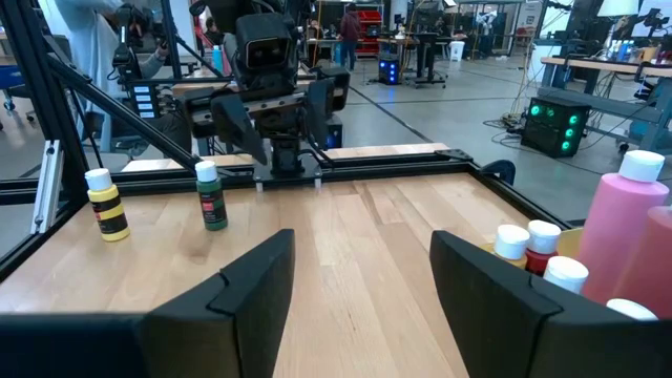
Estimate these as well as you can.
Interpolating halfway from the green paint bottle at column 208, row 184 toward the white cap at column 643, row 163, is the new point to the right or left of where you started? Right.
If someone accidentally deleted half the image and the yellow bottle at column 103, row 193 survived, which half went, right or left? Right.
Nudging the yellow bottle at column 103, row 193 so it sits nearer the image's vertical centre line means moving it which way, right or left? Right.
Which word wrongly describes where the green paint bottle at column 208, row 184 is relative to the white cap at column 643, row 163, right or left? Right.
